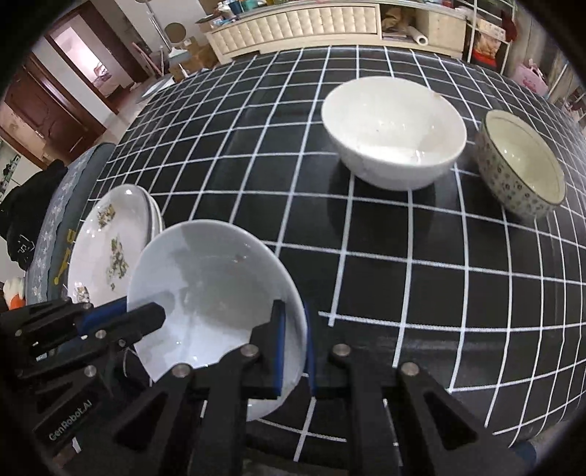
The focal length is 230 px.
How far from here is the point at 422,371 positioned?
0.059 metres

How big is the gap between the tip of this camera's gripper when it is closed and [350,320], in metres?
0.040

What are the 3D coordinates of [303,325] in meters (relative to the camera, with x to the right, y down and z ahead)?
(0.004, 0.033, 0.093)

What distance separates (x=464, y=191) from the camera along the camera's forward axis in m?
0.147

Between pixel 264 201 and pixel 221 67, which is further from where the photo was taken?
pixel 221 67

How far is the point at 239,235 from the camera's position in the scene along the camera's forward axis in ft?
0.362

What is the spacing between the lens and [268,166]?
200 mm

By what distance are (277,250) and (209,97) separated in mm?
303

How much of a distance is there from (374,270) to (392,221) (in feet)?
0.132

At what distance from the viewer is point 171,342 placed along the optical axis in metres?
0.121

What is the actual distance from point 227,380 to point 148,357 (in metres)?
0.088

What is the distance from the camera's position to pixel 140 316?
102 millimetres

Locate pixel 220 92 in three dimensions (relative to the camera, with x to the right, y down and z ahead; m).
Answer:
(-0.119, -0.254, 0.285)

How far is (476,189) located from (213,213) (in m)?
0.243

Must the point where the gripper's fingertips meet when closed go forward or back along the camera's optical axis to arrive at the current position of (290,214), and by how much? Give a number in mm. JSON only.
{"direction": "forward", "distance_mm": 48}

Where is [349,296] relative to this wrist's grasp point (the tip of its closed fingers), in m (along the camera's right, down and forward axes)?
(0.037, -0.005, 0.017)

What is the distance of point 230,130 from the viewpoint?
23.6cm

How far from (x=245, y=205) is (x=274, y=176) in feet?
0.120

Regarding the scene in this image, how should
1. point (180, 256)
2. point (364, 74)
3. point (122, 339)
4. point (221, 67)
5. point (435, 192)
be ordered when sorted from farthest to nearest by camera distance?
point (221, 67) → point (364, 74) → point (435, 192) → point (180, 256) → point (122, 339)

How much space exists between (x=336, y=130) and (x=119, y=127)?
2.534 meters

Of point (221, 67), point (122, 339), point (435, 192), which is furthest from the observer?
point (221, 67)

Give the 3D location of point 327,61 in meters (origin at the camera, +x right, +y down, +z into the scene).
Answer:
(0.053, -0.291, 0.253)

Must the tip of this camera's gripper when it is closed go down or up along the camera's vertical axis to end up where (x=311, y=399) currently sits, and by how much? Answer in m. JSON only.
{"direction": "down", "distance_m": 0.066}

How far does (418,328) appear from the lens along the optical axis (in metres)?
0.127

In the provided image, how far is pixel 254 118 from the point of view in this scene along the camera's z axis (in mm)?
233

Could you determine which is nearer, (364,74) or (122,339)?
(122,339)

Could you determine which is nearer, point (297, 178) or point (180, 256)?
point (180, 256)
